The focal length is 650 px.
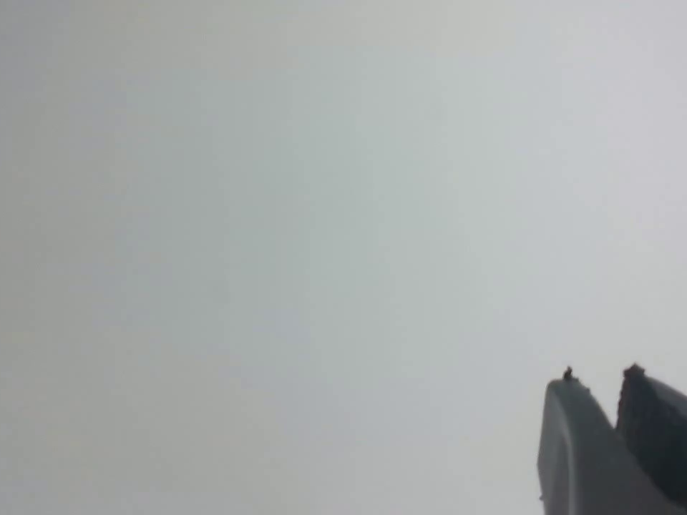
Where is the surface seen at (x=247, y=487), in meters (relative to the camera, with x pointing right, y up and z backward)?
(-0.067, -0.162, -0.455)

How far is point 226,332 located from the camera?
448 mm

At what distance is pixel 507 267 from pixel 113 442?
11.80 inches

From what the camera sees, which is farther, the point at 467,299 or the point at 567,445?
the point at 467,299

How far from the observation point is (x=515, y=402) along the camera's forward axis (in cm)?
45.2

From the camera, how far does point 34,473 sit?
0.456 meters

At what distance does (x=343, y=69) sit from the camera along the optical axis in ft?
1.395

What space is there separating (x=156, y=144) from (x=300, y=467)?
24.3 cm

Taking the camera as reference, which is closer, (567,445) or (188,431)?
(567,445)

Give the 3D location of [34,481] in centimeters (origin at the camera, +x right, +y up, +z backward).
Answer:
(-21.9, -15.9, -45.7)

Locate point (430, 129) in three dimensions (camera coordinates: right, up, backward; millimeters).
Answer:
(57, 85, -431)

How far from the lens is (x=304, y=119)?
430 millimetres

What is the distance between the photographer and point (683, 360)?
0.449 meters

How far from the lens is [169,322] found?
0.447m

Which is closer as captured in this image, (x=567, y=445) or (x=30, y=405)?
(x=567, y=445)

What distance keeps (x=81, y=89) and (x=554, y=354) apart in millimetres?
363

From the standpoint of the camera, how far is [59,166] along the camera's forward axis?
43.2 cm

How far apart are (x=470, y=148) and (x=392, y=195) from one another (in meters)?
0.060

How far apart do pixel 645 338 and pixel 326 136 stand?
10.10 inches

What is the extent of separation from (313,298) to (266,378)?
6.6cm

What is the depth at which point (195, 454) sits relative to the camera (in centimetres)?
45.4
